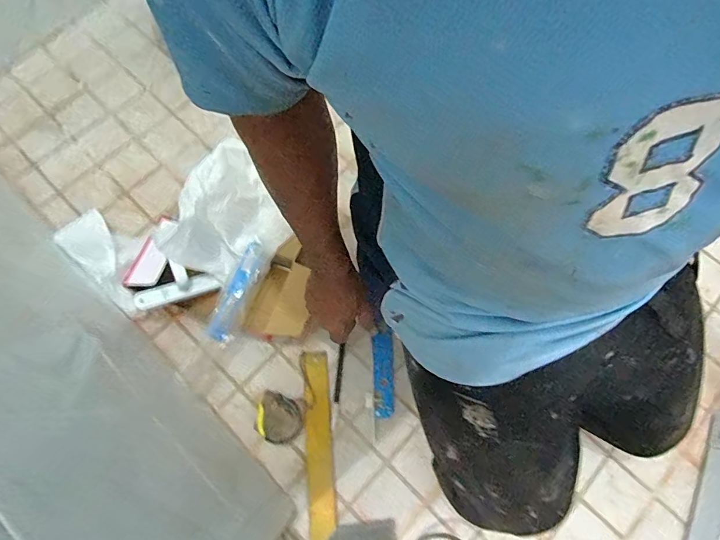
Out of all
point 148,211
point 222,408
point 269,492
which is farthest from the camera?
point 148,211

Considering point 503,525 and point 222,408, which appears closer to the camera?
point 503,525

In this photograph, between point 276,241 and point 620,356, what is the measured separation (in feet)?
1.715

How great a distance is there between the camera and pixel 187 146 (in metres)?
0.848

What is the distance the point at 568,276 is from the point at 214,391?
0.591m

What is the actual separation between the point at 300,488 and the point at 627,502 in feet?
1.633

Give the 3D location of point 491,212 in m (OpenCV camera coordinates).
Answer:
(0.077, -0.034, 0.238)

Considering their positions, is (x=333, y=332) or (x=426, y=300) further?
(x=333, y=332)

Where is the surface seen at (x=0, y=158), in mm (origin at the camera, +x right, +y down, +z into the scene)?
(-681, -213, 859)

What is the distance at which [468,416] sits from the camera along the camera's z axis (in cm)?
45.2

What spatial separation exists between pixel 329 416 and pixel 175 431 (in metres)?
0.241

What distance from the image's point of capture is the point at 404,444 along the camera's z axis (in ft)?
2.131

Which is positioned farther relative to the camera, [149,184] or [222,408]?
[149,184]

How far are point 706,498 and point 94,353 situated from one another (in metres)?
0.939

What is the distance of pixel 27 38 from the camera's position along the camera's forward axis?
91.6 cm

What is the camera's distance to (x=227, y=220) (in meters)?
0.688

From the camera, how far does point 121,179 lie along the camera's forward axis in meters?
0.826

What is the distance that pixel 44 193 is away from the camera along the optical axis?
0.808 meters

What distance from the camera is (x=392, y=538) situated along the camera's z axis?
608 millimetres

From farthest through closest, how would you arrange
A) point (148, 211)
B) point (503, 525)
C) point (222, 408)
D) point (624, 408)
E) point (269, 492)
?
point (148, 211), point (222, 408), point (269, 492), point (503, 525), point (624, 408)

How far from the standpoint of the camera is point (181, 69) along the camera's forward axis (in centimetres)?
30.1

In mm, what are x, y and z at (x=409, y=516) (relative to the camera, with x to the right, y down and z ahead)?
(76, 365, 614)

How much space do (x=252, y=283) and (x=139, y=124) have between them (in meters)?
0.449
